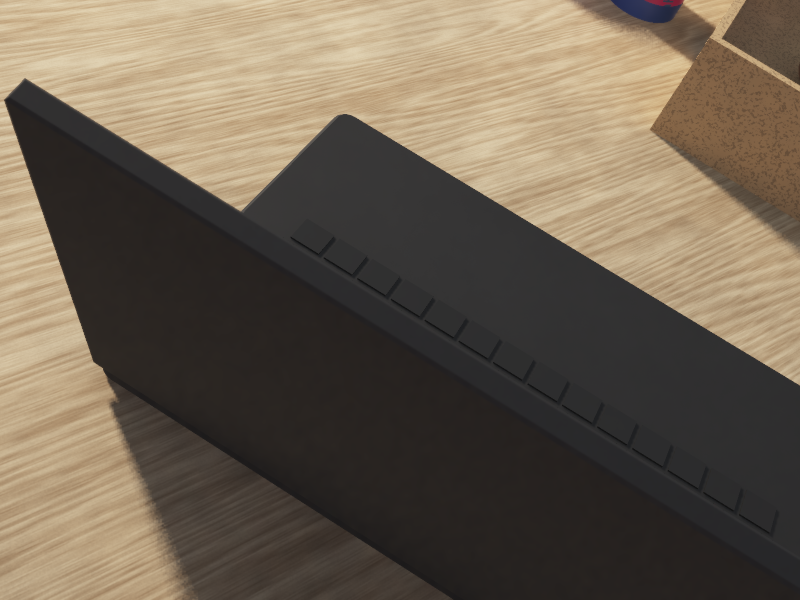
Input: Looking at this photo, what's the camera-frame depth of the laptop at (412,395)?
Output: Its depth is about 10.8 inches.
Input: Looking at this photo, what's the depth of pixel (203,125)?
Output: Its depth is about 22.0 inches.
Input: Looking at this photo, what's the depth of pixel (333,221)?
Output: Its depth is about 20.8 inches.
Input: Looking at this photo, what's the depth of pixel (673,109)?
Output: Its depth is about 26.3 inches.
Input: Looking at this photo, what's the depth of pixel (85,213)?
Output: Its depth is about 11.7 inches.
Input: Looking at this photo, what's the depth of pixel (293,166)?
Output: Its depth is about 21.4 inches.
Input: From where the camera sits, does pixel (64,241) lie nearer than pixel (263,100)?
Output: Yes
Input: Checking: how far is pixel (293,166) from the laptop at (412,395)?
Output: Around 11.4 inches, point to point.
